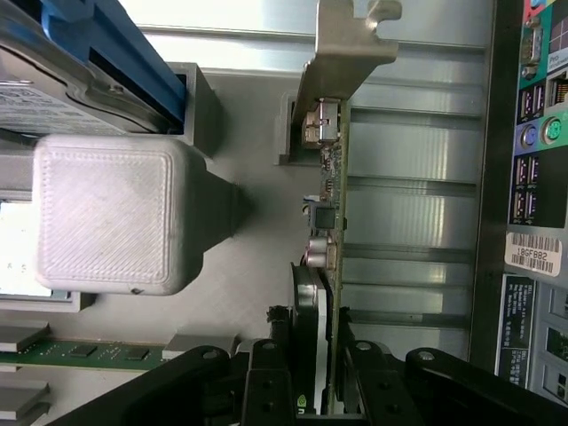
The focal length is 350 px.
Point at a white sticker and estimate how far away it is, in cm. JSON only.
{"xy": [537, 253], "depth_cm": 16.5}
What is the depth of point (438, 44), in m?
0.20
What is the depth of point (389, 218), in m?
0.20
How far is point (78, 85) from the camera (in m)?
0.10
